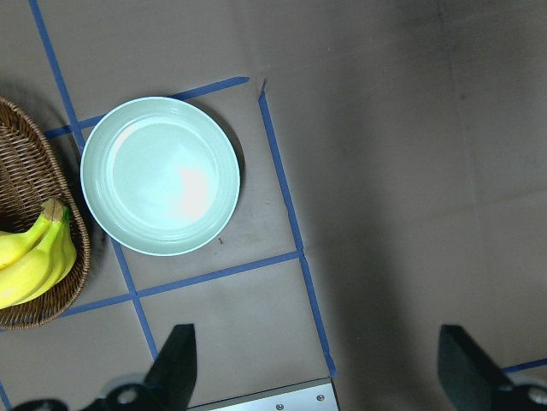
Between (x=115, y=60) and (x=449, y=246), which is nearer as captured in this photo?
(x=115, y=60)

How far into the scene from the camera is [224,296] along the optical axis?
1.773ft

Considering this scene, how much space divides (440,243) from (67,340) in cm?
52.9

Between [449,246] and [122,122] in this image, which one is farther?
[449,246]

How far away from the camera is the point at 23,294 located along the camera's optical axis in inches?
17.34

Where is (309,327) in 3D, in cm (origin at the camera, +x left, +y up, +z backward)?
(-4.7, -16.7, -54.9)

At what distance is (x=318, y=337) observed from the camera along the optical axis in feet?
1.810

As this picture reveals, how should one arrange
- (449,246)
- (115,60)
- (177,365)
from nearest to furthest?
1. (177,365)
2. (115,60)
3. (449,246)

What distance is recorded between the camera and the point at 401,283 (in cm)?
53.8

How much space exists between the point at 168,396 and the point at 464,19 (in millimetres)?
534

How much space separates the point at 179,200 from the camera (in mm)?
514

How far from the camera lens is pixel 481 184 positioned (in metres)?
0.517

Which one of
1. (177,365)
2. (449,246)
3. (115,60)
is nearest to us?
(177,365)

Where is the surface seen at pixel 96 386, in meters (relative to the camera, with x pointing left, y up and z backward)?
(0.256, -0.256, -0.564)

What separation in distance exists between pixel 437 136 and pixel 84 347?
1.820 ft

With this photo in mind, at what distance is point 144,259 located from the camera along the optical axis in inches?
20.88

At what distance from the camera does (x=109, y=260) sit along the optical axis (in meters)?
0.530

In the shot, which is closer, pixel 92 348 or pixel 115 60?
pixel 115 60

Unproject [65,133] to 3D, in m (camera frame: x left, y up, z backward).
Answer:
(0.266, 0.093, -0.501)

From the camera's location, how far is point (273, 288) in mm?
539

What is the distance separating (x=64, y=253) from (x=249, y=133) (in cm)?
26.7

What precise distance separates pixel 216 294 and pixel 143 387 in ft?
1.438

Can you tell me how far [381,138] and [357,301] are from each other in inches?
8.72
